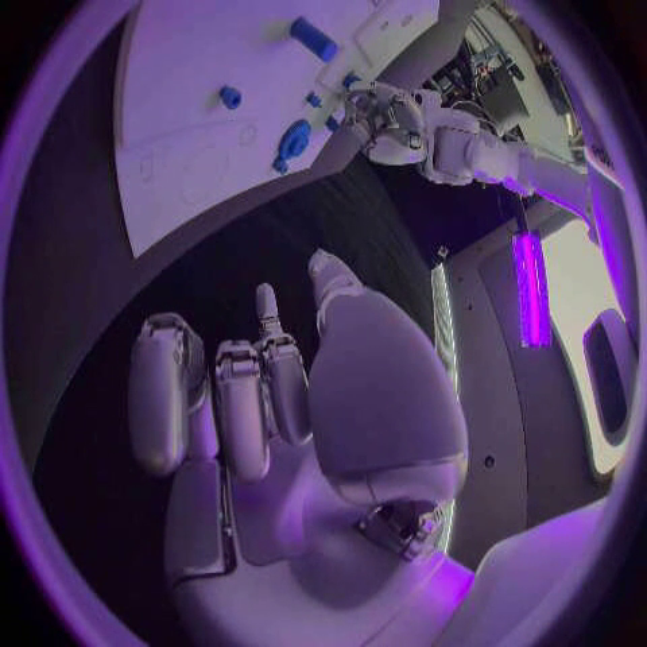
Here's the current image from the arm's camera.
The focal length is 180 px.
(1) Does the knob at (x=294, y=139) appear closer to the camera than point (x=318, y=132) in this picture? Reply YES or NO.
Solution: YES
(2) How much more depth does point (x=241, y=165) have than point (x=183, y=197)? Use centimeters.
Solution: 4.6
(3) How much distance separates the camera from point (x=305, y=128)? Use centimeters.
Solution: 21.4
